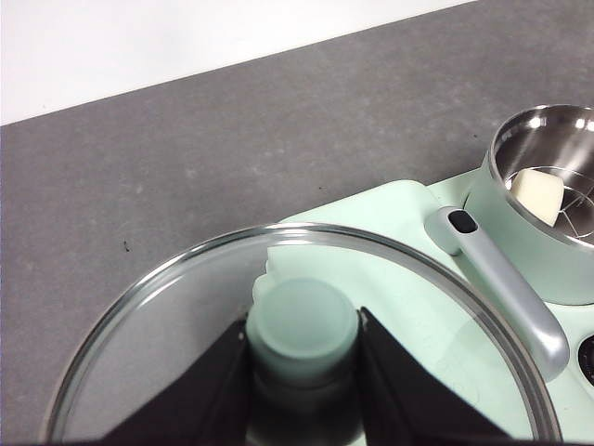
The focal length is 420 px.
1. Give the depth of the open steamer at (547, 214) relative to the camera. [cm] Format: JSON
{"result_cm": 33.7}
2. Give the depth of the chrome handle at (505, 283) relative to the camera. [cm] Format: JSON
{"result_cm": 29.6}
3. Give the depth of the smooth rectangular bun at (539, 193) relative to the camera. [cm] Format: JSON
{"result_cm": 34.4}
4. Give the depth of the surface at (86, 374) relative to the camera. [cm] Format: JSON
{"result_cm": 14.4}
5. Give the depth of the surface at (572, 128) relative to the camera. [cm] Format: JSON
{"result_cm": 37.3}
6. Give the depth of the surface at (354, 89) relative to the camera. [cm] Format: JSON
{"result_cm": 62.2}
